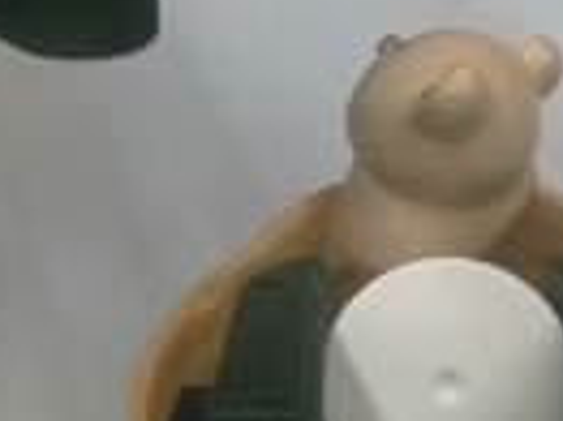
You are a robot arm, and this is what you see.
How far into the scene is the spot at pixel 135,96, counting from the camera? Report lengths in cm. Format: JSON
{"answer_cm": 28.0}
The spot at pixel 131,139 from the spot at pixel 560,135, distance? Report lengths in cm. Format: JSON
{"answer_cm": 12.0}
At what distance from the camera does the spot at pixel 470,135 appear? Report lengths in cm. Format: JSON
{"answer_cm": 12.3}
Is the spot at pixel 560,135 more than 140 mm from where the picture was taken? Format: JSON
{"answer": true}
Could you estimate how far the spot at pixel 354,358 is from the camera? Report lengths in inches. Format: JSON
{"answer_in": 3.4}
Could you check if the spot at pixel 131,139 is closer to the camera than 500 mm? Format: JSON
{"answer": true}
